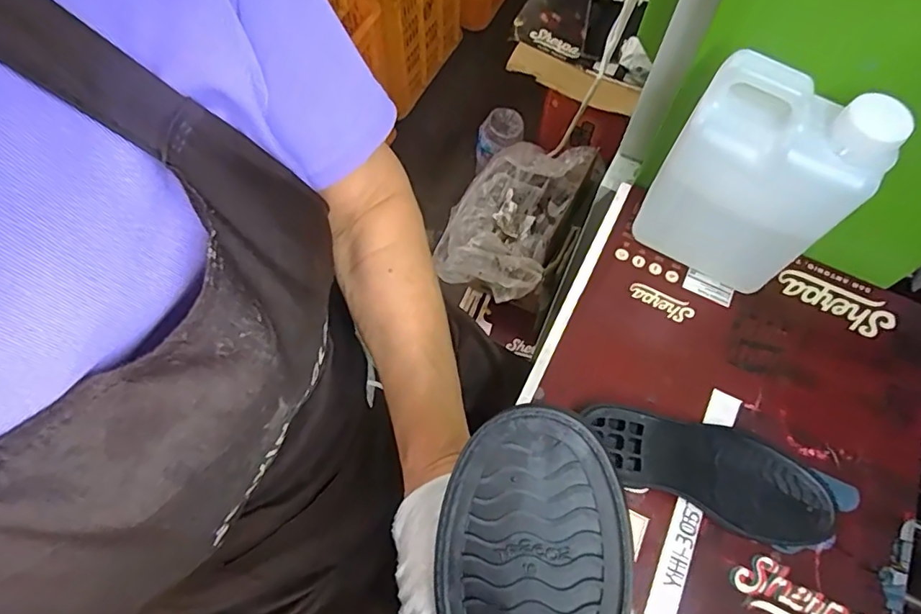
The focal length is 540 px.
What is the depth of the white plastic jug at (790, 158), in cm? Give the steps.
Edges: (810, 76), (698, 273)
True span ≈ 17.8 cm
Apparent span = sqrt((810 - 698)^2 + (273 - 76)^2) = 227 px
Depth = focal length * true span / apparent span = 540 * 17.8 / 227 = 42.3 cm
